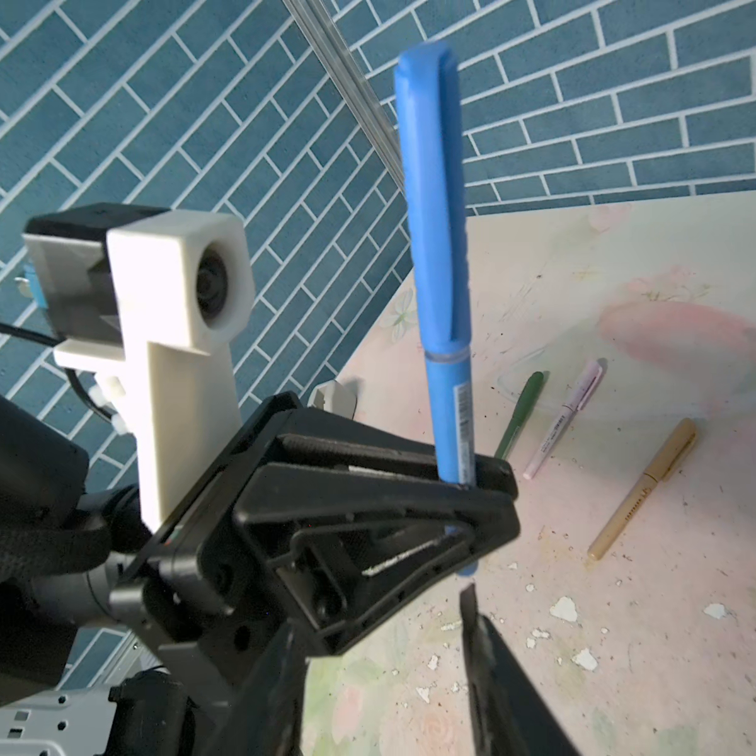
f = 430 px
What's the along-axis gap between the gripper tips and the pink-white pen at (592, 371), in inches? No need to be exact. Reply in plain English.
The gripper's remaining advance to be level with the pink-white pen at (592, 371) is 14 in.

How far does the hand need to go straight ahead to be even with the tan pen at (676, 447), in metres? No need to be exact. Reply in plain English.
Moving straight along its axis, the tool tip reaches the level of the tan pen at (676, 447) after 0.24 m.

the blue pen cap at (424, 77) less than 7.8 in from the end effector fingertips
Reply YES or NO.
YES.

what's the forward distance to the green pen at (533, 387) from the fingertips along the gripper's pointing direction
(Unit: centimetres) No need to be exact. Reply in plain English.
Moving straight along its axis, the tool tip reaches the level of the green pen at (533, 387) after 37 cm.

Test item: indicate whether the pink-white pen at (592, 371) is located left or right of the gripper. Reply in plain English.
To bring the tool in line with the pink-white pen at (592, 371), nudge it right.

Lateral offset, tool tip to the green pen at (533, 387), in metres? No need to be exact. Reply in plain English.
To line the gripper up with the green pen at (533, 387), it needs to move 0.18 m right.

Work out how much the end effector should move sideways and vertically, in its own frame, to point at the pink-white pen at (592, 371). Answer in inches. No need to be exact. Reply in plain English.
The in-plane displacement from the gripper axis to the pink-white pen at (592, 371) amounts to 9 in right and 4 in down.

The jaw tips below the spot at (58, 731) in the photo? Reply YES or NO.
NO.

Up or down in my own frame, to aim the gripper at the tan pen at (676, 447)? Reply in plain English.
To aim directly at the tan pen at (676, 447), the end effector must shift, in its own frame, down.

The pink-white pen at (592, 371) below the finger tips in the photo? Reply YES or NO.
NO.

